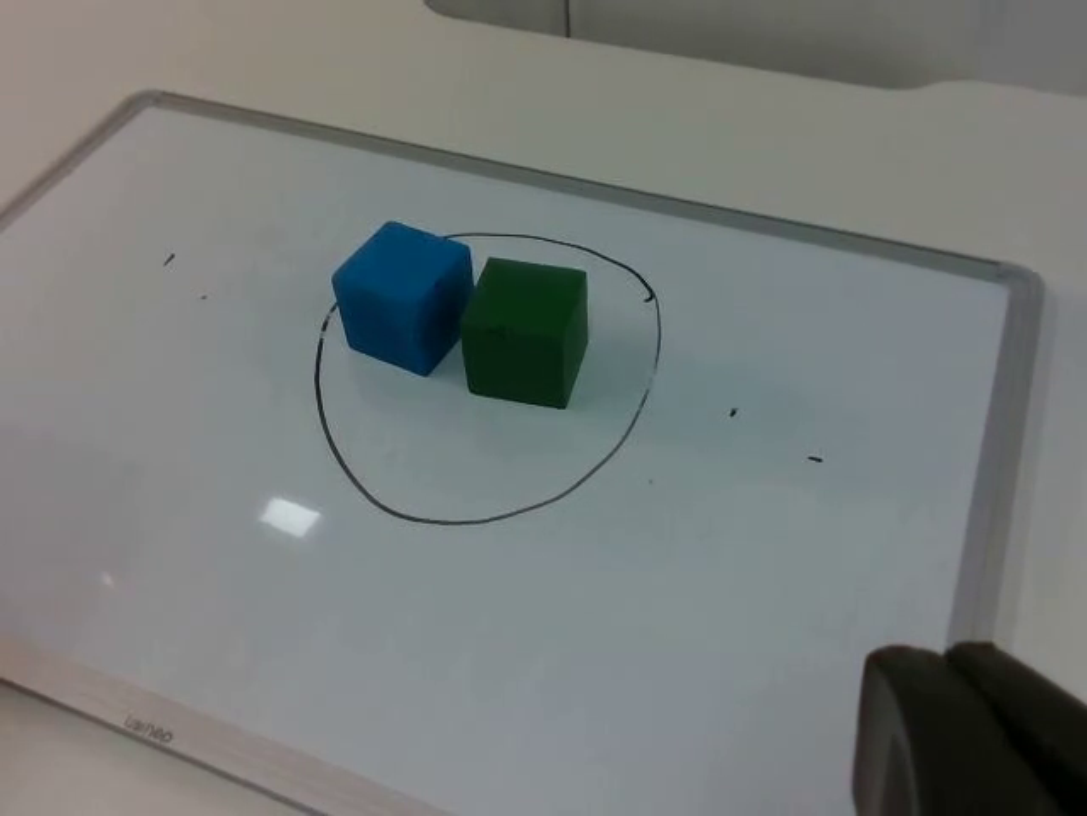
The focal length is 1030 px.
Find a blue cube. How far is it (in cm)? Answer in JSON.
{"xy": [401, 289], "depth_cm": 48.7}
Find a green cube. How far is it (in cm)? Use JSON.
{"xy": [527, 315], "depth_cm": 47.0}
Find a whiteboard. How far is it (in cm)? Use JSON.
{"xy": [636, 646], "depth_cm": 41.5}
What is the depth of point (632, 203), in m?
0.610
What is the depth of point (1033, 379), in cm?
50.6
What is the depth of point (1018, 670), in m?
0.108
